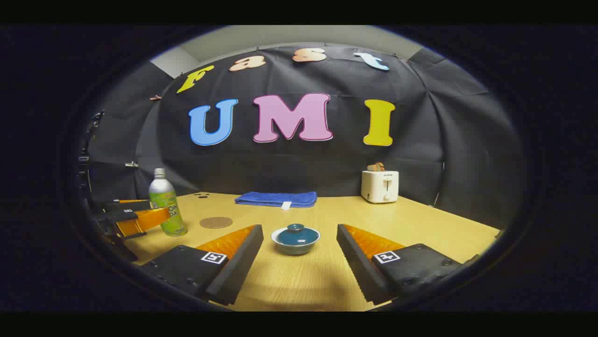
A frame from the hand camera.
**Between point <360, 254> and the teacup at <296, 239>, which is at greater depth?**
Looks like the teacup at <296, 239>.

**From this vantage point, how far off is point <323, 81>?**
Somewhere near 53.0 cm.

**How far into the scene is point <397, 228>, counting from the camera?**
Somewhere near 28.3 cm.

**Estimate depth: point <223, 94>.**
Roughly 54.6 cm from the viewpoint.

**Depth reading at point <359, 135>?**
It's roughly 61.6 cm from the lens.

**How far do you reckon point <347, 120> is from the teacup at <296, 239>?**
roughly 62.3 cm

**What distance separates point <347, 120> from the camera?**
I'd say 59.6 cm.

